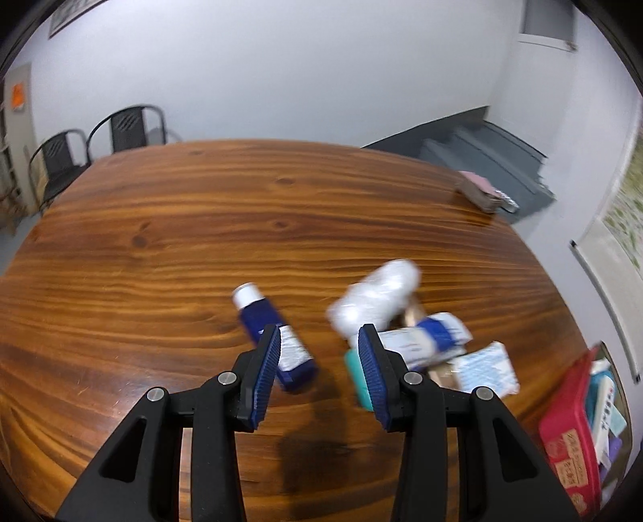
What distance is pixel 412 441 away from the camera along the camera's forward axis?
50mm

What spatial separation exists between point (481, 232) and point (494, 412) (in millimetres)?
395

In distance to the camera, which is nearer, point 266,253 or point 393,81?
point 266,253

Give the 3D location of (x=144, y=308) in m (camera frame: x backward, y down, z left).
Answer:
(-0.175, 0.036, 0.151)

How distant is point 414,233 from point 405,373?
0.264 meters

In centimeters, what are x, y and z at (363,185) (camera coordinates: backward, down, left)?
(-38.2, -13.5, -7.5)

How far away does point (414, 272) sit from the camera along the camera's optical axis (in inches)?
7.49

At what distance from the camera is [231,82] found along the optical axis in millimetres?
1156

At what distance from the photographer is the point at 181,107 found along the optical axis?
47.60 inches

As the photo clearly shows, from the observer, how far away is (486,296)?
0.809 ft

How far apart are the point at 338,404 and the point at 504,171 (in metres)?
1.526

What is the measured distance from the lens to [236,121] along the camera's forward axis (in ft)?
4.490

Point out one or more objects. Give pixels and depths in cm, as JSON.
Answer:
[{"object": "wooden table", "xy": [168, 224], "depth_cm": 25.4}]

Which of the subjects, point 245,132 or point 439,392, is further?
point 245,132

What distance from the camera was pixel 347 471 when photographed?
11.8 cm

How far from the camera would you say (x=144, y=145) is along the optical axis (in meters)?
1.207

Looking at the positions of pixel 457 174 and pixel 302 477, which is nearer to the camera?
pixel 302 477

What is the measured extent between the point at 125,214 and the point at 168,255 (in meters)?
0.131
